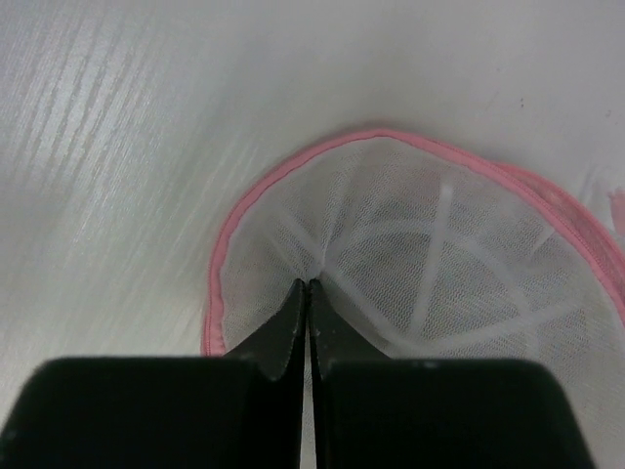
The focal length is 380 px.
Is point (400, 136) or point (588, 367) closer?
point (400, 136)

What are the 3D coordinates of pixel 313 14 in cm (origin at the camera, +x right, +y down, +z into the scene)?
(0.1, -7.8, 13.3)

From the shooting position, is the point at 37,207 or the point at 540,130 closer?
the point at 37,207

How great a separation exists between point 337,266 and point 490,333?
80 mm

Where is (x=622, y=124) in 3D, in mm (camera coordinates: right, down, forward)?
(150, -53, 181)

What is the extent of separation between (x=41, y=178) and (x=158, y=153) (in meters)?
0.039

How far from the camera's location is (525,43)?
0.512ft

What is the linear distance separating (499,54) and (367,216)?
0.281ft

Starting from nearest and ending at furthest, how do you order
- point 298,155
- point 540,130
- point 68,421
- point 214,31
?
point 68,421, point 214,31, point 298,155, point 540,130

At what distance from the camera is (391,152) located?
0.504 ft

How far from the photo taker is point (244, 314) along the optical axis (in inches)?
6.19

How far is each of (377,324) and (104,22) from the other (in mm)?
148

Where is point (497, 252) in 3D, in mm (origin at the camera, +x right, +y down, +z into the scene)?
(83, 8, 168)

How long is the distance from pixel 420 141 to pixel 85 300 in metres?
0.146

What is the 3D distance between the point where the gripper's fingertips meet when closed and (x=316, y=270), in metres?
0.011

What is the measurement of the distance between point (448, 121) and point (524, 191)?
46 millimetres

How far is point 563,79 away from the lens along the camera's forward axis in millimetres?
166

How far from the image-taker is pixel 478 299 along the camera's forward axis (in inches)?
6.71

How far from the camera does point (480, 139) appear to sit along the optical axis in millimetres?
165

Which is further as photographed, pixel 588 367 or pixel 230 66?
pixel 588 367

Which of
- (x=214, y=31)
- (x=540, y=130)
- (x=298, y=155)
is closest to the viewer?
(x=214, y=31)

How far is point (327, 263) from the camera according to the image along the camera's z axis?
0.157 meters

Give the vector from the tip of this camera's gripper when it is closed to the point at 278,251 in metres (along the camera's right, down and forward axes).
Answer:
(-0.011, -0.014, 0.005)

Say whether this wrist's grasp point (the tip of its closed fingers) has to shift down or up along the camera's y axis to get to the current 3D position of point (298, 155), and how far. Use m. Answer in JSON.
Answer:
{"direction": "up", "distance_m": 0.051}

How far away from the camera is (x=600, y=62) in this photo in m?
0.167

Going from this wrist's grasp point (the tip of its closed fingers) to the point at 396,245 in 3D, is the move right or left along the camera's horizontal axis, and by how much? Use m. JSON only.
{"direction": "right", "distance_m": 0.038}

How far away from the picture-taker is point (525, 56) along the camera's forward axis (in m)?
0.158
